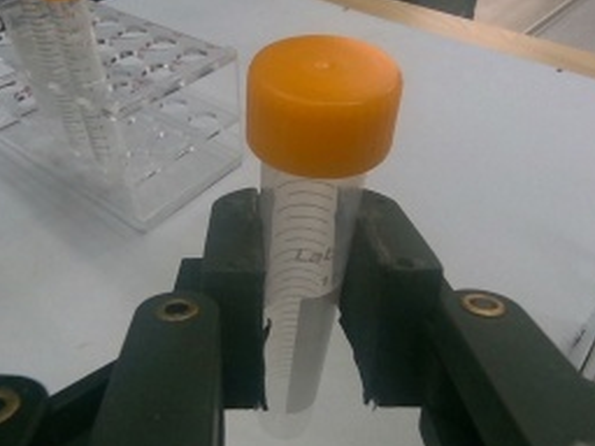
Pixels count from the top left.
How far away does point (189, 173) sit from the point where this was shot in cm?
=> 29.5 cm.
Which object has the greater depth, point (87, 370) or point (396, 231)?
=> Point (87, 370).
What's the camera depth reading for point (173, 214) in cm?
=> 27.5 cm.
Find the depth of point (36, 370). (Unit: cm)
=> 20.2 cm.
